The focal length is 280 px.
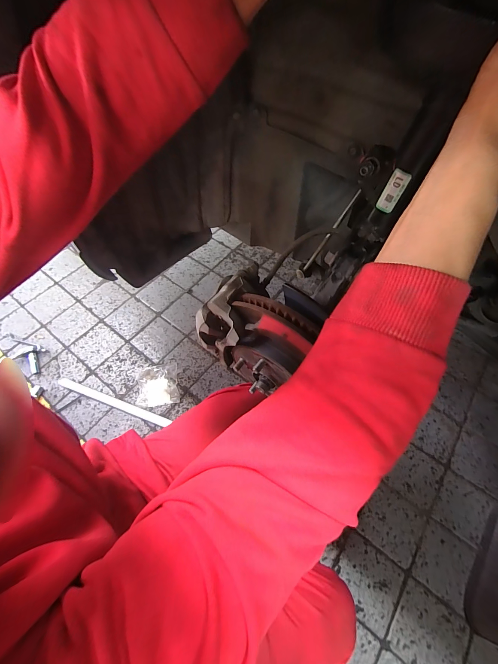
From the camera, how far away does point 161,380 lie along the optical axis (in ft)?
3.012

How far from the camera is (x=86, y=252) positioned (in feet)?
1.736

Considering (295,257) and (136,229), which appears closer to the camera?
(136,229)

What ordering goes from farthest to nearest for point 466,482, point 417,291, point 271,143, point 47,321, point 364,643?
point 47,321, point 466,482, point 364,643, point 271,143, point 417,291

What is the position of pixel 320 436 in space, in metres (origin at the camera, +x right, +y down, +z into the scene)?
(0.049, 0.071, 0.188)

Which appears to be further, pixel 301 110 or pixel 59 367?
pixel 59 367

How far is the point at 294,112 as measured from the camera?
0.481m

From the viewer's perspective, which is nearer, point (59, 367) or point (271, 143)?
point (271, 143)

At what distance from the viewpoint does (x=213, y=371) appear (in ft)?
3.142

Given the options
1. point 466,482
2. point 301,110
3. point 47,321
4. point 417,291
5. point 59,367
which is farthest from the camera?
point 47,321

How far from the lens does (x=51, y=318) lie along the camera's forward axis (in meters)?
1.030

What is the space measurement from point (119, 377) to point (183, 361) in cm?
21.5

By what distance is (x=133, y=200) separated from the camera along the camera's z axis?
1.862ft

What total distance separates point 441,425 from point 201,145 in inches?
39.84

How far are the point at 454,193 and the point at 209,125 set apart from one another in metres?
0.517

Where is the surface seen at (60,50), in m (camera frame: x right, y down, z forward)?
(-0.132, -0.196, 0.192)

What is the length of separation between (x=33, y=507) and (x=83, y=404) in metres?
0.781

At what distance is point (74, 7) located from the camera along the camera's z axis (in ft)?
0.592

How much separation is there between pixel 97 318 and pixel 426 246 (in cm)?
110.9

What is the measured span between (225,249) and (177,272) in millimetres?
249

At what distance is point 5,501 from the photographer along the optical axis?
0.607ft

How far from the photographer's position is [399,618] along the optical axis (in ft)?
2.061

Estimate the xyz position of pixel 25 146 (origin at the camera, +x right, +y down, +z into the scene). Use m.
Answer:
(-0.159, -0.132, 0.196)
